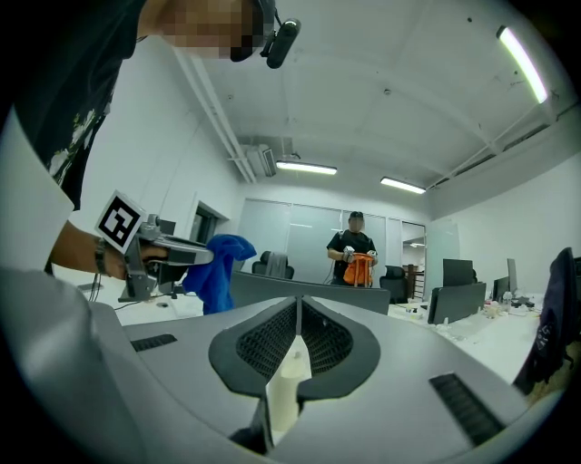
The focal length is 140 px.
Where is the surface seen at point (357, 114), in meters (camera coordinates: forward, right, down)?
(1.748, 0.995, -1.965)

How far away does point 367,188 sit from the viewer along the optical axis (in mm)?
3014

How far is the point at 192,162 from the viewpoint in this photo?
5.157 feet

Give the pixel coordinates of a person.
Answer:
(356, 249)

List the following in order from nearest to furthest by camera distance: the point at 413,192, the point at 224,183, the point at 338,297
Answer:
the point at 338,297 < the point at 224,183 < the point at 413,192

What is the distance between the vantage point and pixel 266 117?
2044mm

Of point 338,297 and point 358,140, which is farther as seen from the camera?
point 358,140

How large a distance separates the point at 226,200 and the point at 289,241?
1.608 metres

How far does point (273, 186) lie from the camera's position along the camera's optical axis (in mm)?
3093

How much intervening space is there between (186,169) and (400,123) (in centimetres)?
345.6

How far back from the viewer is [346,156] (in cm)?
283.3

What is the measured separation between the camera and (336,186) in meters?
3.044

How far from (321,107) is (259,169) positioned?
1835mm

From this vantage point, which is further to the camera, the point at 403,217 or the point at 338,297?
the point at 403,217

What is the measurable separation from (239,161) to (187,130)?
44.37 inches

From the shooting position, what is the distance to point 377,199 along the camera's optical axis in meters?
2.962

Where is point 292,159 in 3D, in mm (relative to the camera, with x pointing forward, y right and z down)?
(3030, -105, -1757)

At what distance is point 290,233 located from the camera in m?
2.896
